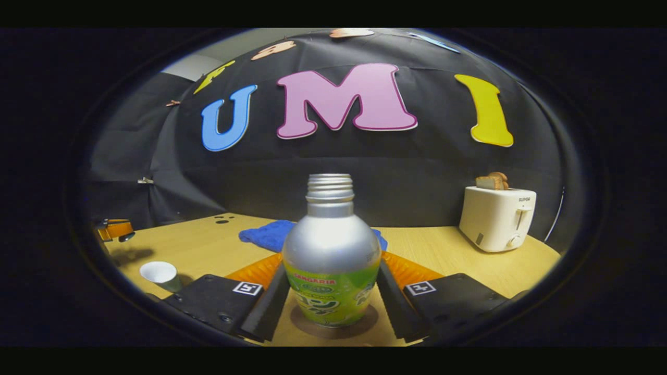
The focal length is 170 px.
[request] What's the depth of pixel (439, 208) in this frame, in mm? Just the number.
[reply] 409
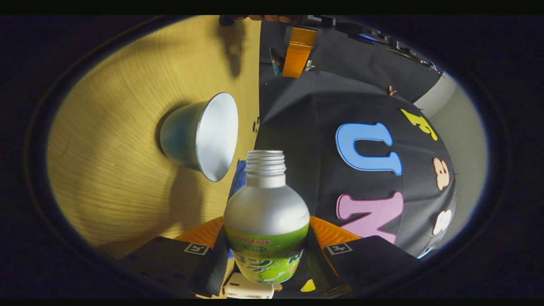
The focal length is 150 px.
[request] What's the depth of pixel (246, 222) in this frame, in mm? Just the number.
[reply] 89
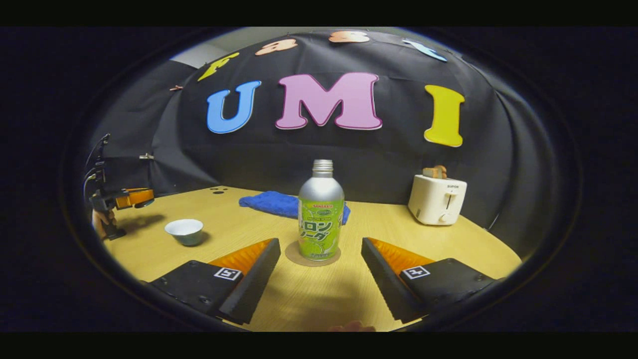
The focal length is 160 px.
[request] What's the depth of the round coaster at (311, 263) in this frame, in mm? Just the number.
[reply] 239
